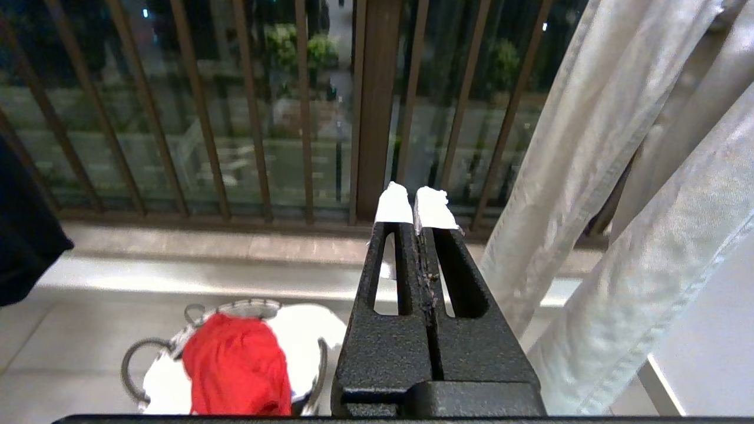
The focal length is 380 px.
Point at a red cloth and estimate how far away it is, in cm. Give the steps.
Location: (234, 357)
Endpoints: (184, 364), (285, 364)
Span in pixels = 285 - 184 = 101 px
Physical span ≈ 21.6 cm
Depth = focal length × physical span / span in pixels = 380 × 21.6 / 101 = 81.3 cm
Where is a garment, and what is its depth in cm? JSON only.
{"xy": [35, 242], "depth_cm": 74.8}
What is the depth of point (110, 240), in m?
1.120
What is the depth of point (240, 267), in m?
1.179
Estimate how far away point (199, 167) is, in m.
1.096
